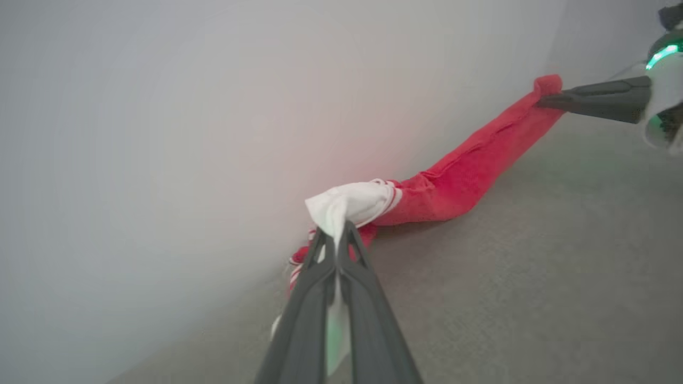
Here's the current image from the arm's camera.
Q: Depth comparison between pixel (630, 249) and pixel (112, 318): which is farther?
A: pixel (112, 318)
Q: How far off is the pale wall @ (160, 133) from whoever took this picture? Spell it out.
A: twenty-one centimetres
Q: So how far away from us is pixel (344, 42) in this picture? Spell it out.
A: twenty-six centimetres
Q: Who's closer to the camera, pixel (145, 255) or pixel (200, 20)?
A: pixel (200, 20)
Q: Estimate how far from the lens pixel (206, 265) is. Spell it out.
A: thirty centimetres
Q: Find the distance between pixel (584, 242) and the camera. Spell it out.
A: twenty-one centimetres
